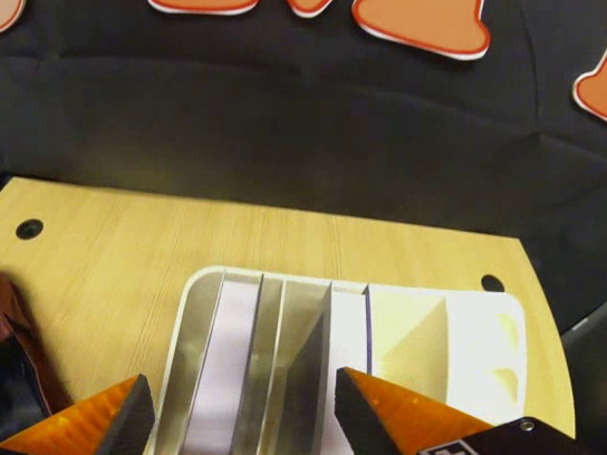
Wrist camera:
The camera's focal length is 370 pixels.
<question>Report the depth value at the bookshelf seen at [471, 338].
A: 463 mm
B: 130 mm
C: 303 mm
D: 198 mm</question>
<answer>C: 303 mm</answer>
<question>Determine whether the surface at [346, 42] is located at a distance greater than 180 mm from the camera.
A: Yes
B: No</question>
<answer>A: Yes</answer>
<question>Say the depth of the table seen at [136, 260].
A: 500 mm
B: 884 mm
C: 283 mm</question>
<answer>A: 500 mm</answer>
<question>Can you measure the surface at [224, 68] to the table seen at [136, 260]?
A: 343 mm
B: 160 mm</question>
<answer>A: 343 mm</answer>
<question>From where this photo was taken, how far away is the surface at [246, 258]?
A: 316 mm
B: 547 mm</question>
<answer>B: 547 mm</answer>
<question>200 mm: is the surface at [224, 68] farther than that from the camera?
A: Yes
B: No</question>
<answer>A: Yes</answer>
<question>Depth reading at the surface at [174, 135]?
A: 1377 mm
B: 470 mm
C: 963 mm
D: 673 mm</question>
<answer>B: 470 mm</answer>
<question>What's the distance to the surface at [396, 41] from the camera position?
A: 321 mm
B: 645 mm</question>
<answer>A: 321 mm</answer>
